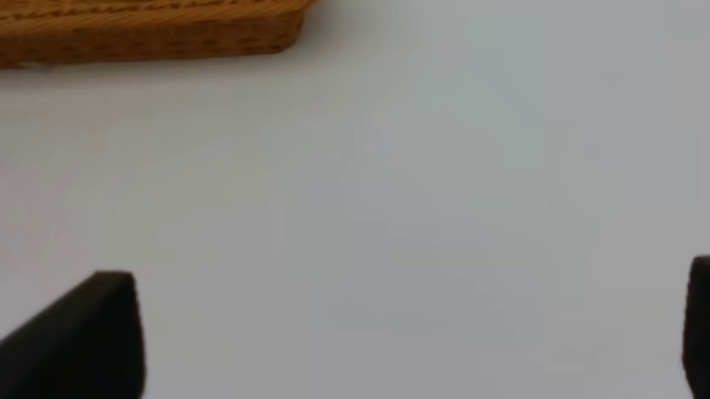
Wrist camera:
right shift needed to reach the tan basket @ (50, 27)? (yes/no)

No.

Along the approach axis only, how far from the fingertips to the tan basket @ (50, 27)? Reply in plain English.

The forward offset of the tan basket @ (50, 27) from the gripper's fingertips along the approach axis is 35.0 centimetres.

